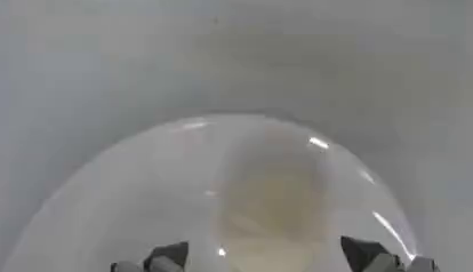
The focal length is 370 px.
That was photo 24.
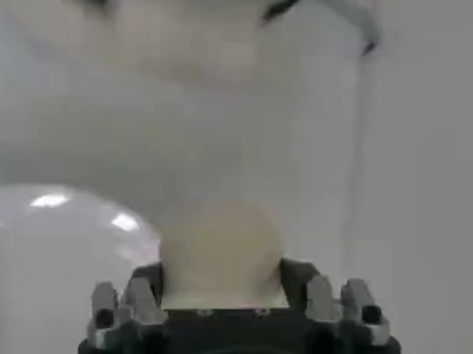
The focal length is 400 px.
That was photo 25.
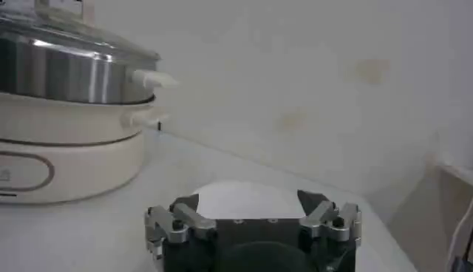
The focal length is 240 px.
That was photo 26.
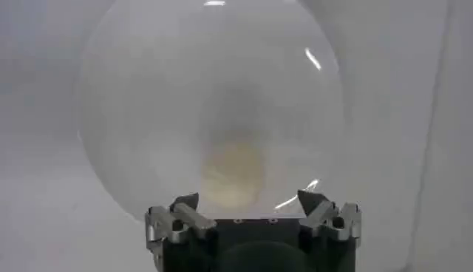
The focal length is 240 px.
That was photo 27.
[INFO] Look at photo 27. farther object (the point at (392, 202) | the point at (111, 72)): The point at (392, 202)
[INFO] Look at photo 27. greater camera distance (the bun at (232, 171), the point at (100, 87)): The bun at (232, 171)
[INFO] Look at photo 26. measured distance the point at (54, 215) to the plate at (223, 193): 24.8 centimeters
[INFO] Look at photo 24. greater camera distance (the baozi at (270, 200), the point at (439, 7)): The point at (439, 7)
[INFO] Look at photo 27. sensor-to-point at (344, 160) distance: 35.5 centimeters
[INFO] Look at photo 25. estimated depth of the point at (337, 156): 42.5 centimeters
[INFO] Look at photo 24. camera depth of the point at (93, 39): 27.4 centimeters
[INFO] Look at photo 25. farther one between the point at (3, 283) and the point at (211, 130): The point at (211, 130)
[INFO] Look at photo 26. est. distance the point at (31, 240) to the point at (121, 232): 9.1 centimeters
